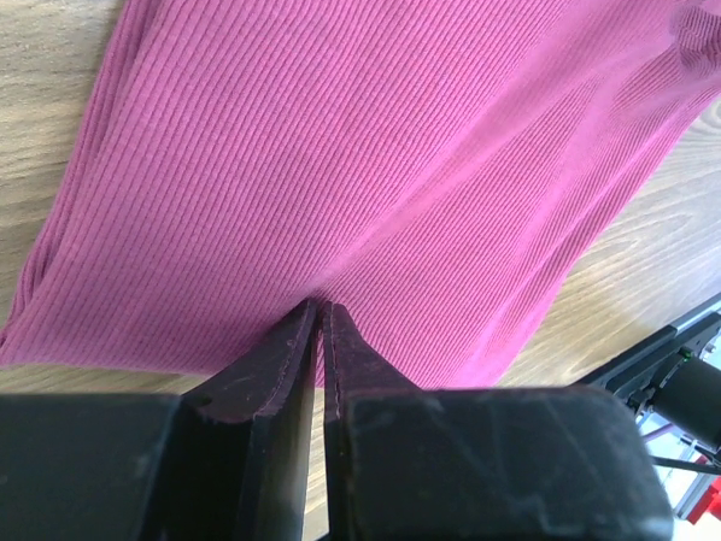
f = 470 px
Query: Looking at this photo, what's the depth of the ribbed cloth at pixel <400, 142>? Use inches.
Result: Looks like 4.7 inches.
Query: To grab the ribbed cloth at pixel <400, 142>, do I steer left or right?
Result: Right, that's it.
